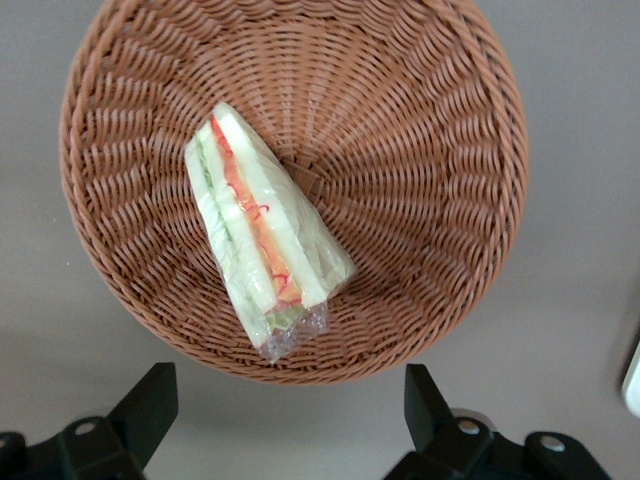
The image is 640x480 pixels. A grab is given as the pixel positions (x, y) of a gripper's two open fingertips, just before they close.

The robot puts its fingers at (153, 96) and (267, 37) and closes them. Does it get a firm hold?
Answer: No

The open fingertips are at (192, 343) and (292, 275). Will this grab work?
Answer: No

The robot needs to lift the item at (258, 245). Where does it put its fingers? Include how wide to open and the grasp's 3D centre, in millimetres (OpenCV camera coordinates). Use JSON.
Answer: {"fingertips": [[211, 302], [347, 247]], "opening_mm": 85, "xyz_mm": [-26, 17, 216]}

